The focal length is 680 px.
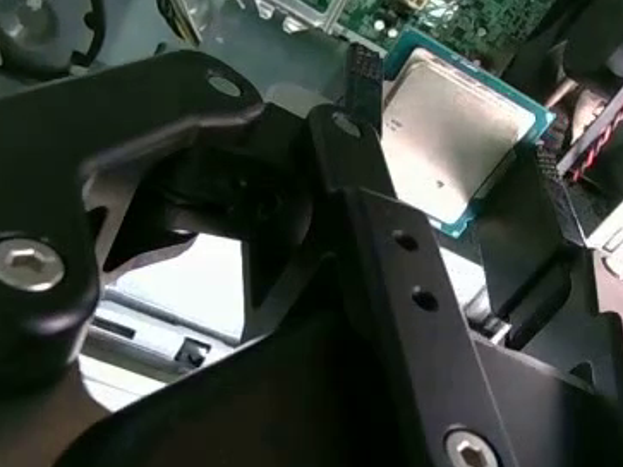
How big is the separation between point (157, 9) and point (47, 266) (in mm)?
313

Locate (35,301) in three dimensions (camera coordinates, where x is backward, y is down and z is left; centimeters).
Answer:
(-6.7, 0.6, 2.6)

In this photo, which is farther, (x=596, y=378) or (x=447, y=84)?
(x=447, y=84)

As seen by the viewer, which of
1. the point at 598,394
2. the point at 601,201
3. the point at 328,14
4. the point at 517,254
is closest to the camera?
the point at 598,394

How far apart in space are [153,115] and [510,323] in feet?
0.261

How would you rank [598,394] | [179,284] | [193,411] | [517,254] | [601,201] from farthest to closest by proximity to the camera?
[179,284]
[601,201]
[517,254]
[598,394]
[193,411]

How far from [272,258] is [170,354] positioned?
16.8 centimetres

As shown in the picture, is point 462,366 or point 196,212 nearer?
point 462,366

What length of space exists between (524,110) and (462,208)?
1.11 inches

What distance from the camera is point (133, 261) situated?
107 millimetres

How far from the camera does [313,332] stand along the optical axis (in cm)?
8.2

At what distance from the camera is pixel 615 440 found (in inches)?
3.23

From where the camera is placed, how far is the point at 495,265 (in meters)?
0.144

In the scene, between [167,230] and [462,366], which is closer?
[462,366]

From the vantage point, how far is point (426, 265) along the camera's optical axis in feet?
0.289

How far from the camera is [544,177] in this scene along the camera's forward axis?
0.141 meters

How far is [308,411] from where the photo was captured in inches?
2.83

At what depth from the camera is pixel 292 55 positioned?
30.9 cm

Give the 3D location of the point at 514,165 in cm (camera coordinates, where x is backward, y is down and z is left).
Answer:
(-15.2, -1.5, -4.6)

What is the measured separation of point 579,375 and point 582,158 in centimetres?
13.0

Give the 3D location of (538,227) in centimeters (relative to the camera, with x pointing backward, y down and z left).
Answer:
(-13.4, -0.1, -4.6)

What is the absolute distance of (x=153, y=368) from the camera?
27.2 cm

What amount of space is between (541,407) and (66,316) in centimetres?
5.8
